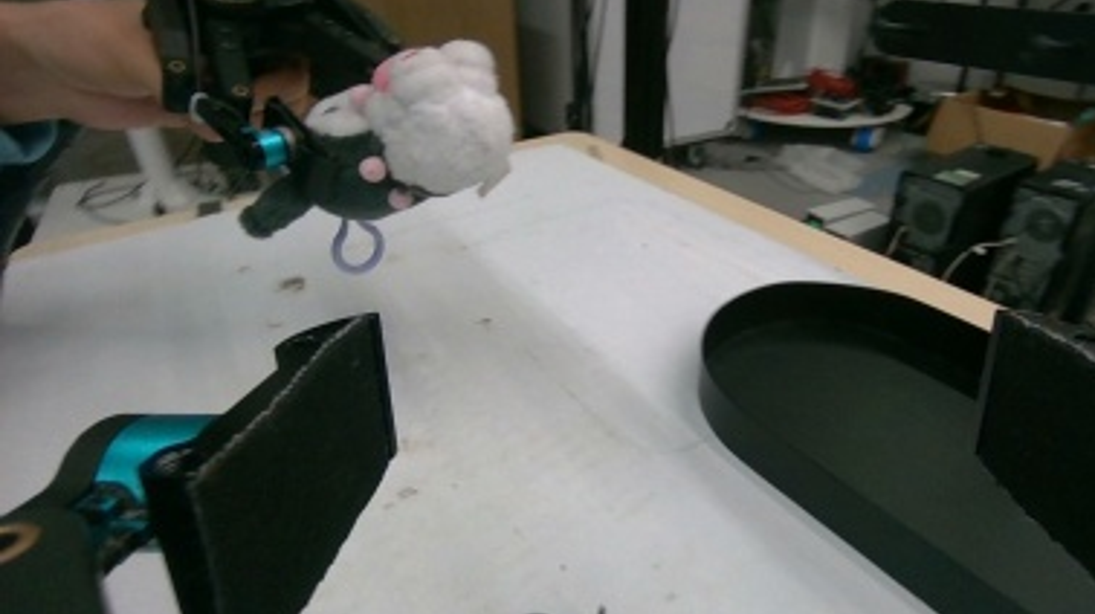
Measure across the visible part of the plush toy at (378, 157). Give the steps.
True size ≈ 5.2 cm
Endpoints: (337, 94), (408, 203)
Size in pixels = √((408 - 337)² + (203 - 94)²) = 130 px
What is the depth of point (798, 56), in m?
2.962
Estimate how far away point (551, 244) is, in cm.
50.9
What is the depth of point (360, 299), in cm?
43.5
